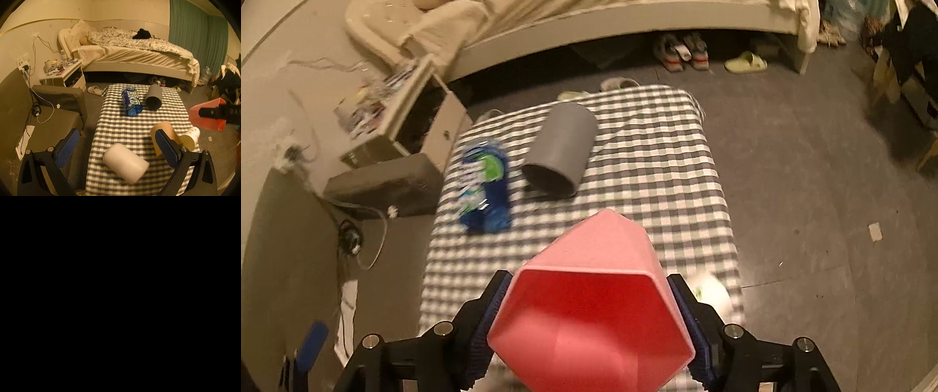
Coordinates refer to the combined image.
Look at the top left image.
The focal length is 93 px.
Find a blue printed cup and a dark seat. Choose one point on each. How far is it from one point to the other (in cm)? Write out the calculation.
Blue printed cup: pixel (132, 102), depth ≈ 30.7 cm
Dark seat: pixel (57, 108), depth ≈ 63.2 cm
Offset in the image plane ≈ 52.9 cm
Depth offset = 63.2 - 30.7 = 32.5 cm
Straight-line distance = √(offset in the image plane² + depth offset²) = √(52.9² + 32.5²) = 62.1 cm
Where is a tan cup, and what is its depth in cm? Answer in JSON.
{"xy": [168, 127], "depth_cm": 21.9}
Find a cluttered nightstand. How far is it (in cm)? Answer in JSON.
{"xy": [63, 72], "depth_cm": 75.6}
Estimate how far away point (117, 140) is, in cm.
27.4
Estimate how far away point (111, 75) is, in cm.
158.4
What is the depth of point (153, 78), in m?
1.332
